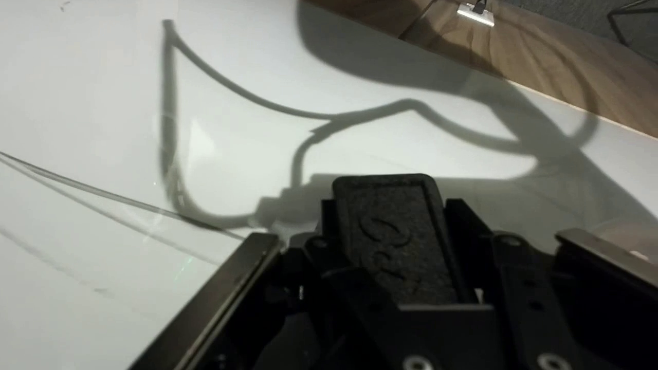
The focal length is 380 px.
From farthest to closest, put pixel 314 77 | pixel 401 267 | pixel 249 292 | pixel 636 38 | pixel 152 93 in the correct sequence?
pixel 636 38
pixel 314 77
pixel 152 93
pixel 401 267
pixel 249 292

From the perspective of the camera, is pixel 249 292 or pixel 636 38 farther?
pixel 636 38

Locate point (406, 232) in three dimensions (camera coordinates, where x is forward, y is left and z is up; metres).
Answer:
(0.143, -0.030, -0.018)

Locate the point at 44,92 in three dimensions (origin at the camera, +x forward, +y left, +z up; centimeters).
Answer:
(22.8, 17.1, 5.6)

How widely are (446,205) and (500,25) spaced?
82.0 cm

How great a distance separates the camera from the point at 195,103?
26.3cm

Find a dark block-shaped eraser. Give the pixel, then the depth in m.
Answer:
(398, 252), 0.137 m

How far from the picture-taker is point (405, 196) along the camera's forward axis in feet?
0.515

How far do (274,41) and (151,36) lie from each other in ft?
0.391

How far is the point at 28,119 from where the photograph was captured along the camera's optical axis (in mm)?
207

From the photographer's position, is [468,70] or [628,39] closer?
[468,70]

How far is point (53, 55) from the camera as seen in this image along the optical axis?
260mm

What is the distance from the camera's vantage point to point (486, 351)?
0.083 meters

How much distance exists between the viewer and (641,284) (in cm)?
10.2

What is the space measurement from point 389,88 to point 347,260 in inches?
11.81

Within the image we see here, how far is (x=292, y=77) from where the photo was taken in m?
0.337

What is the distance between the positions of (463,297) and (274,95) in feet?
0.742

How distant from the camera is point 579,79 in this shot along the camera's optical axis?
0.632m
